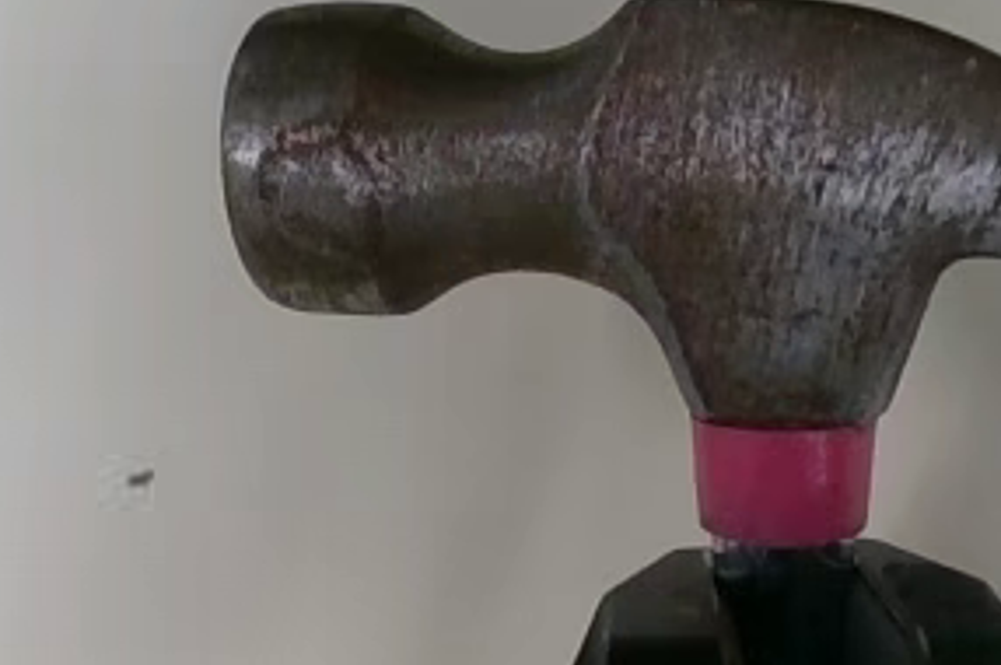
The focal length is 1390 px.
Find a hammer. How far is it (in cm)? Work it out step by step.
Pixel: (764, 211)
Endpoints: (819, 1), (834, 540)
Apparent size = √((834 − 819)² + (540 − 1)²) = 539 px
Actual size ≈ 3.4 cm
Depth = focal length × actual size ÷ apparent size = 1390 × 3.4 ÷ 539 = 8.8 cm
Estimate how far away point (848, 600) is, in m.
0.090
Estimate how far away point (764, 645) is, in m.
0.092
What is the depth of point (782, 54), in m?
0.083
